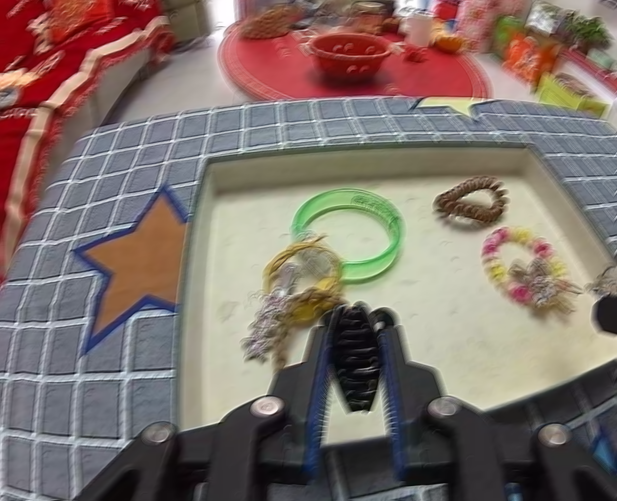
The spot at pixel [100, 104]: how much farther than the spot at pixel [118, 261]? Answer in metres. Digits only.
0.955
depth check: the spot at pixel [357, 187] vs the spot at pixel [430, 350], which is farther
spot at pixel [357, 187]
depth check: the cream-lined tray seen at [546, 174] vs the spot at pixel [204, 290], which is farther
cream-lined tray seen at [546, 174]
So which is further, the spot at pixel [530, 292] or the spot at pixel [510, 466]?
spot at pixel [530, 292]
